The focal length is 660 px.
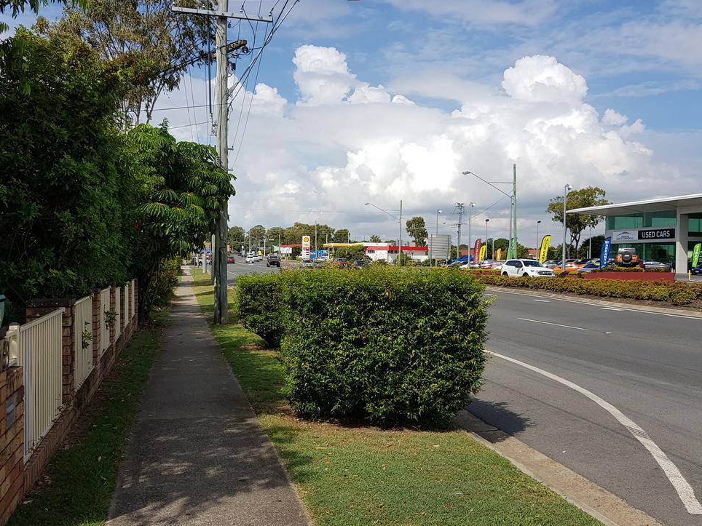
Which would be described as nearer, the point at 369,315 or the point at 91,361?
the point at 369,315

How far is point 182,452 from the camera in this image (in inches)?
231

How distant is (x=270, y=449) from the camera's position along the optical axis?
6.02m

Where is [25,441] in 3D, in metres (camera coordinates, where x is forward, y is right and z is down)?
(4.66, -2.35, 1.29)

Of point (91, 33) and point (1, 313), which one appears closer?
point (1, 313)

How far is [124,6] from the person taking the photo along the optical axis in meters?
27.5

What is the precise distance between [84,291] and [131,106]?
68.8 ft

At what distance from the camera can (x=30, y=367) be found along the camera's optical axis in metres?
4.79

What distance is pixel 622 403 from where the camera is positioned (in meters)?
8.75

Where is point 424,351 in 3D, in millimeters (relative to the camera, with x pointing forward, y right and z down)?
(6752, 742, 899)

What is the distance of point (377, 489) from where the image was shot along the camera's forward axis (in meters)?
4.98

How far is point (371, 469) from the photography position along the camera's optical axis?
549 centimetres

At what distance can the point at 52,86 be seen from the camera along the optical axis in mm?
7036

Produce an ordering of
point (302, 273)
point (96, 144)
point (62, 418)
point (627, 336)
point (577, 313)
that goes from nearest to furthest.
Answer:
point (62, 418) < point (96, 144) < point (302, 273) < point (627, 336) < point (577, 313)

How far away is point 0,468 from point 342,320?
3545 mm

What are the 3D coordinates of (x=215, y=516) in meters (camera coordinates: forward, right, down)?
(4.40, -0.92, 1.72)

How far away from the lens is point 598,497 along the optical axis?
5.33m

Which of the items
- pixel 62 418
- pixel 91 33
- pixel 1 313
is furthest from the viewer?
pixel 91 33

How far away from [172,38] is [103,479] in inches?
1026

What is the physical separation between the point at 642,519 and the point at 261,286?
905 cm

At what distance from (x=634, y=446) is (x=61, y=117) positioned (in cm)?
680

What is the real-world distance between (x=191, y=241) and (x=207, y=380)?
6627 millimetres

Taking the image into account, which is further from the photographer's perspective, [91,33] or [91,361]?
[91,33]
